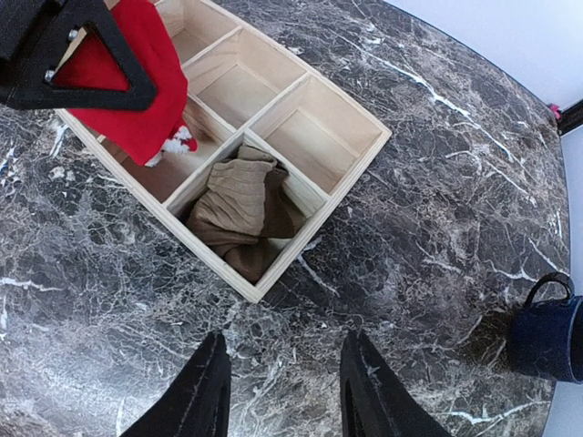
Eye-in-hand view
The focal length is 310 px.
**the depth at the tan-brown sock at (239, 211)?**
That's 0.192 m.

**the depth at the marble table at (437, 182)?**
That's 0.286 m.

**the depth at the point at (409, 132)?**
That's 0.294 m.

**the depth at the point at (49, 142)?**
That's 0.222 m.

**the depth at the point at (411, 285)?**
That's 0.254 m.

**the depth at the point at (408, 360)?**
That's 0.237 m.

